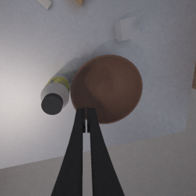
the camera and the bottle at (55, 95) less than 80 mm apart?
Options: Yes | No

No

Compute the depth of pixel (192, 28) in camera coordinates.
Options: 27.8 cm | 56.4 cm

27.8 cm

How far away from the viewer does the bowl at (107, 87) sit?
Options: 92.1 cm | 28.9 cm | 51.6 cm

28.9 cm

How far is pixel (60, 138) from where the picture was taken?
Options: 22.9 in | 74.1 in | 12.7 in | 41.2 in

12.7 in

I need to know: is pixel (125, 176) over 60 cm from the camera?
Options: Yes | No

Yes

